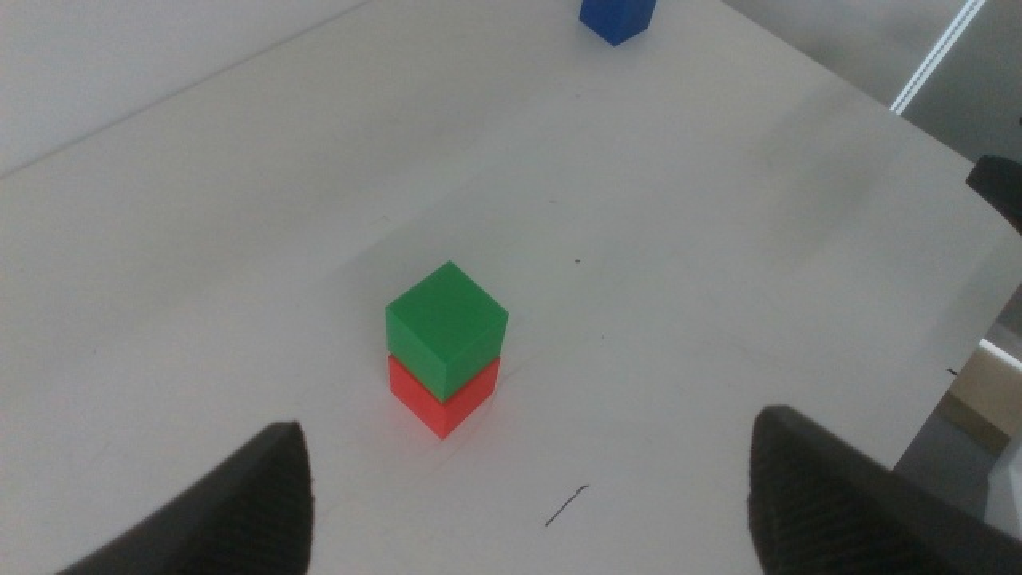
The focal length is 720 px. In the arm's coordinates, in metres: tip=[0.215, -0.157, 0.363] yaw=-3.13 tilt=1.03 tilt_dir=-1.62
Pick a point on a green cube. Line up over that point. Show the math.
Green cube: pixel (444, 318)
Where the gripper would land: below the picture
Error right in the picture ≈ -0.023 m
Error up in the picture ≈ 0.179 m
Picture right, in the arm's axes = (cos(yaw), sin(yaw)) = (cos(-3.13), sin(-3.13)) = (-1.000, -0.012)
Picture up, in the arm's axes = (-sin(yaw), cos(yaw)) = (0.012, -1.000)
Move = error right * picture right + error up * picture up = -0.023 * (-1.000, -0.012) + 0.179 * (0.012, -1.000) = (0.025, -0.179) m
Target = tip + move = (0.215, -0.157) + (0.025, -0.179) = (0.240, -0.336) m
Length of the move = sqrt(0.025^2 + (-0.179)^2) = 0.181 m
Lined up to begin with (within 0.02 m)? 0.181 >= 0.02, so no
